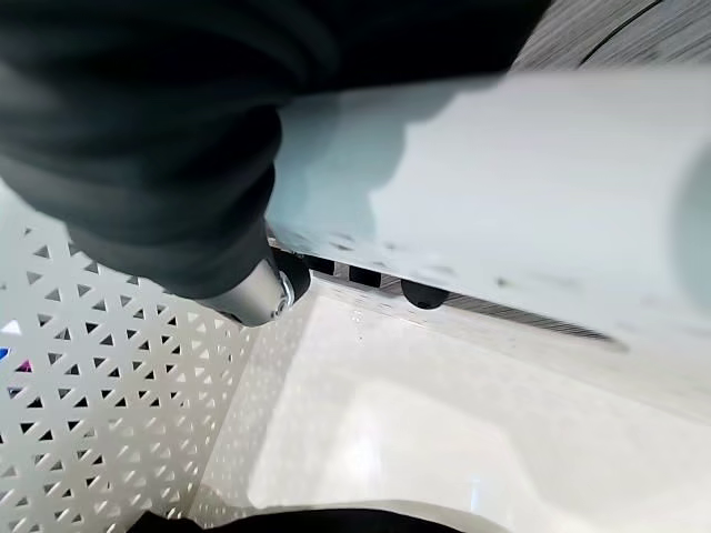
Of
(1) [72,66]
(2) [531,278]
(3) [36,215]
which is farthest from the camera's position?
(3) [36,215]

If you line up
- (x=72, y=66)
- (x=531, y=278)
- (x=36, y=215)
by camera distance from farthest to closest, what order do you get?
1. (x=36, y=215)
2. (x=531, y=278)
3. (x=72, y=66)

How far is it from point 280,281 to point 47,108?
0.219ft

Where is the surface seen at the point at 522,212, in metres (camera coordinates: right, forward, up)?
(0.027, 0.052, 0.011)

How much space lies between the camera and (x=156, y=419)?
0.214 m

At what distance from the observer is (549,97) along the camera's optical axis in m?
0.049

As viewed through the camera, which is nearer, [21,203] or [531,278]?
[531,278]

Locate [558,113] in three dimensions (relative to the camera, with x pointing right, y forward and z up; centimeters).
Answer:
(3.0, 4.8, 2.3)

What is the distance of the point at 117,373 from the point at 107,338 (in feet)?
0.091

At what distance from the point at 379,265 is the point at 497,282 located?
30mm

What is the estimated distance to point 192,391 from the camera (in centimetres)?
23.4

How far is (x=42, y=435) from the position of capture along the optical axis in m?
0.155

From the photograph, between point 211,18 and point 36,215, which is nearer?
point 211,18

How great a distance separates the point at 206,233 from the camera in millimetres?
62

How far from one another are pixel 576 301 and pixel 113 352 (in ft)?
0.621

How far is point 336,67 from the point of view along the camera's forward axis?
0.061m

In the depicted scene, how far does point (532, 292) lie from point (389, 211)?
0.098 feet

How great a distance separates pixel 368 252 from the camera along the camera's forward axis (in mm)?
83

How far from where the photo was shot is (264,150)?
6.1 cm

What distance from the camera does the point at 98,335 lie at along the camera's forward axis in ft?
0.528

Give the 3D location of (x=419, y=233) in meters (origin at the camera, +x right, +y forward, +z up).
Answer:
(0.015, 0.067, 0.010)

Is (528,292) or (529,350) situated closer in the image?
(528,292)
